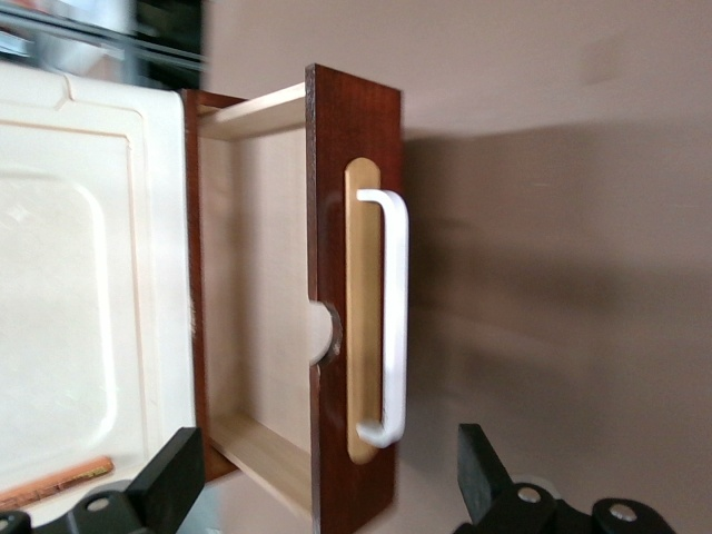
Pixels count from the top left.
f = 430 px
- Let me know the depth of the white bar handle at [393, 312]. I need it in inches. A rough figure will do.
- 11 in
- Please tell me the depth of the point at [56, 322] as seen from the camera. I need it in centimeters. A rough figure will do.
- 31 cm
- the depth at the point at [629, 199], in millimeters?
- 295 mm
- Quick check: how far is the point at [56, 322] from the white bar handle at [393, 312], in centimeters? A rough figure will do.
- 24 cm
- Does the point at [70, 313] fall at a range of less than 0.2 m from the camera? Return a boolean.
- False
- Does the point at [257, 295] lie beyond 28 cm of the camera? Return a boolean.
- True
